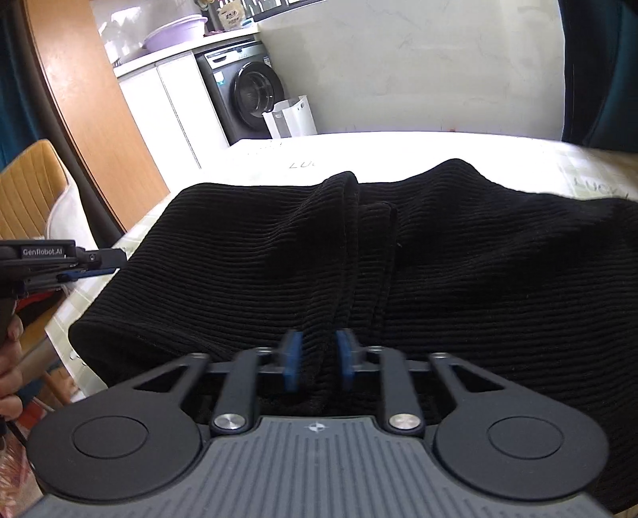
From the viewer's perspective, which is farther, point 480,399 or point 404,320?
point 404,320

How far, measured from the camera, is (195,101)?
1.387m

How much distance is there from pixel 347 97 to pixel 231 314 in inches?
82.15

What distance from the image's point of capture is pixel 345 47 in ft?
5.128

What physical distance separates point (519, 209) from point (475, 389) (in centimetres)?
19.5

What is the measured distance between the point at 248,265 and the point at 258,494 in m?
0.168

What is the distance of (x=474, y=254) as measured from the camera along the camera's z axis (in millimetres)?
198

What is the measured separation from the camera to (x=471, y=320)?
0.169 meters

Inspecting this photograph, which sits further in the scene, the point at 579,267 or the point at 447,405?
the point at 579,267

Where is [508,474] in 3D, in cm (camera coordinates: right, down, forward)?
(3.4, 3.8, 3.7)

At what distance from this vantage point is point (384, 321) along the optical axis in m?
0.185

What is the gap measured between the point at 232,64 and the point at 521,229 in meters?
1.976

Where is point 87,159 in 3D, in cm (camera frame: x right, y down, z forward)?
(-94.4, -43.6, 85.7)

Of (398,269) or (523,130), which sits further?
(523,130)

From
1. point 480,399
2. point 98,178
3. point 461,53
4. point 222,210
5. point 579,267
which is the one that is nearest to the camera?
point 480,399

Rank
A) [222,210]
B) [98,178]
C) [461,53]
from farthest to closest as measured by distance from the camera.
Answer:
1. [461,53]
2. [98,178]
3. [222,210]

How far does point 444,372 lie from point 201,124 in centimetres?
178.4

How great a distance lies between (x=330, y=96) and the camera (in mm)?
1884

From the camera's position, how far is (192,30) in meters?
1.244

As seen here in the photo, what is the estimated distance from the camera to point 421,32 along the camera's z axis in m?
1.313

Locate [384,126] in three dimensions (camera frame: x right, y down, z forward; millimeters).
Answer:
(431, -1002, 1919)

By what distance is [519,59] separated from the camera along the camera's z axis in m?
1.169

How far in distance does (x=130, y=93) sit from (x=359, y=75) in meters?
1.414
